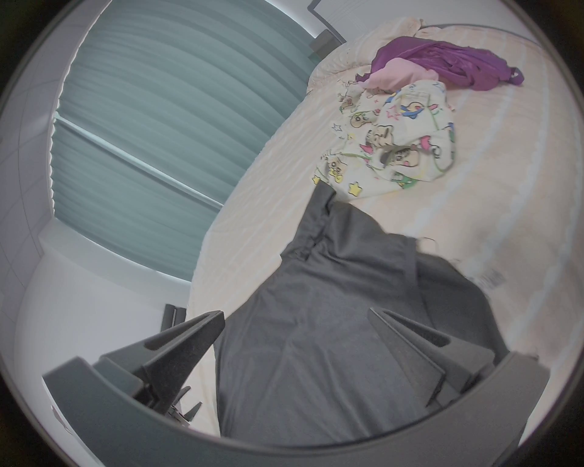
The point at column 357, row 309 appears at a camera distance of 16.8 cm.
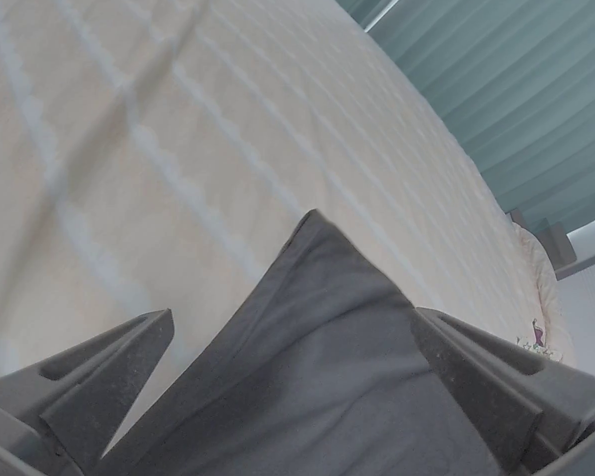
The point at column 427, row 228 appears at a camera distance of 41.0 cm.
